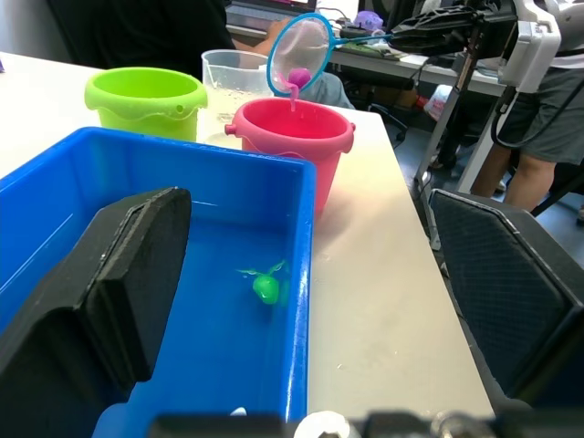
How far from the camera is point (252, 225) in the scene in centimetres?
31.2

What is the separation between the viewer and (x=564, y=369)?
5.9 centimetres

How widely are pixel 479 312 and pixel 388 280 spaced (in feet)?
0.798

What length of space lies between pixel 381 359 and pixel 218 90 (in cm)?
33.5

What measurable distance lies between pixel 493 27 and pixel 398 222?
7.80 inches

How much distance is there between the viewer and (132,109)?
1.044 ft

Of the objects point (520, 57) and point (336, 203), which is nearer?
point (520, 57)

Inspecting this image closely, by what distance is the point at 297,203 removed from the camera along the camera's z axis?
0.266 metres

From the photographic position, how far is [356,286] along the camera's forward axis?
0.301 meters

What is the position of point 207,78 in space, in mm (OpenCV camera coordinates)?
(-96, -165, 415)

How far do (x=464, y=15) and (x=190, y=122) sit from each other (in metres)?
0.270

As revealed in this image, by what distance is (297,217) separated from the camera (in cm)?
23.6

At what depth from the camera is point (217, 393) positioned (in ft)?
0.637

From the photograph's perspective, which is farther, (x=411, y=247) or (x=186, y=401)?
(x=411, y=247)

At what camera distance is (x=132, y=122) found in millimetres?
324

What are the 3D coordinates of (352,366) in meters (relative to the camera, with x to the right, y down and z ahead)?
(0.041, 0.095, 0.233)

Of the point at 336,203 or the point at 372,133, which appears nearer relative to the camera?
the point at 336,203
